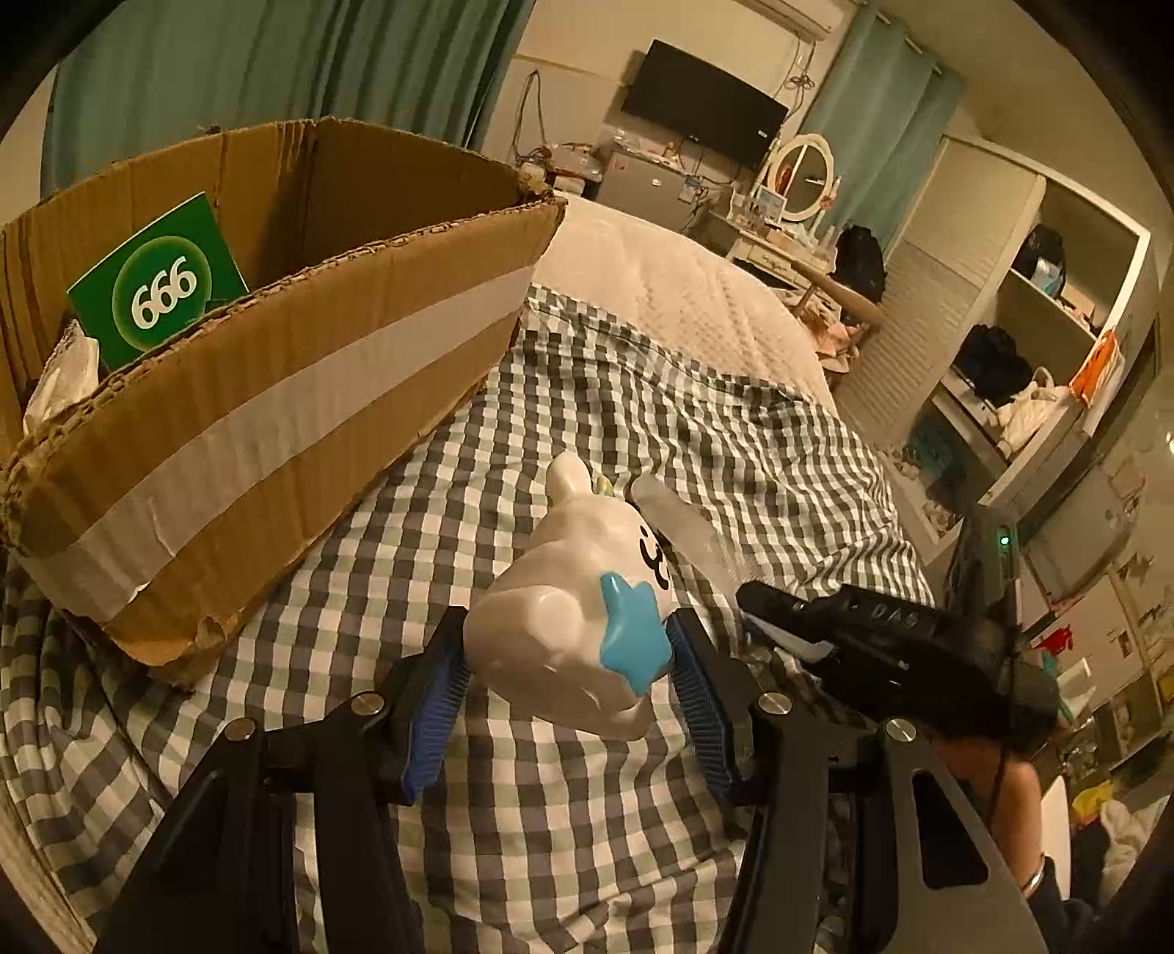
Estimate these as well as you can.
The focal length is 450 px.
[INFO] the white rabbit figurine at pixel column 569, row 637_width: 42 mm
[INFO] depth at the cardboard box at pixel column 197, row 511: 84 mm
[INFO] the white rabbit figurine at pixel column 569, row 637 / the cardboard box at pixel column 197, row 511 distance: 95 mm
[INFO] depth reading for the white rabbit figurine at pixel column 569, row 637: 88 mm
